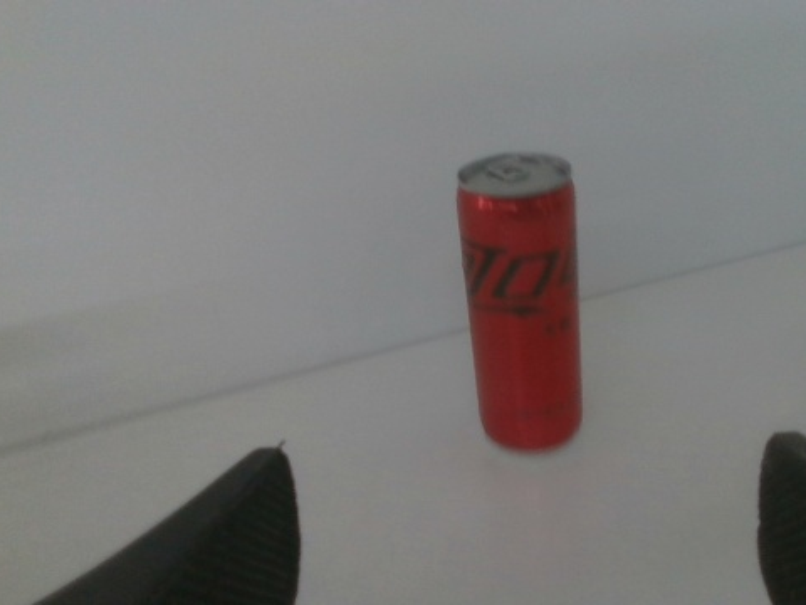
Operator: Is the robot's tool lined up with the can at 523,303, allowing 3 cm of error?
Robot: No.
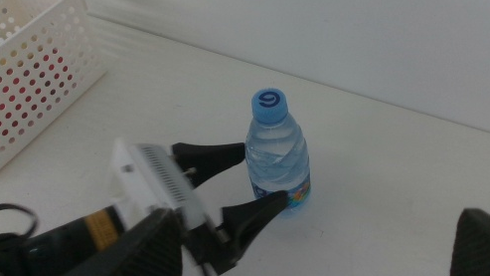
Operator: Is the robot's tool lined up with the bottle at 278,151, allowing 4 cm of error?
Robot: No.
